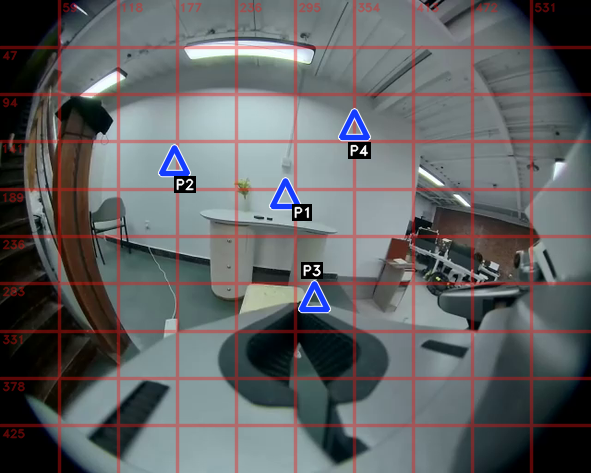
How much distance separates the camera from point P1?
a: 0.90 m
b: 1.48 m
b

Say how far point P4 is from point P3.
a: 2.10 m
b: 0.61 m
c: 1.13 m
a

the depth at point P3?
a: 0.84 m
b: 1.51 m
b

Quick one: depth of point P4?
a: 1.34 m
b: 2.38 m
a

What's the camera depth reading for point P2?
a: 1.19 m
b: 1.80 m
a

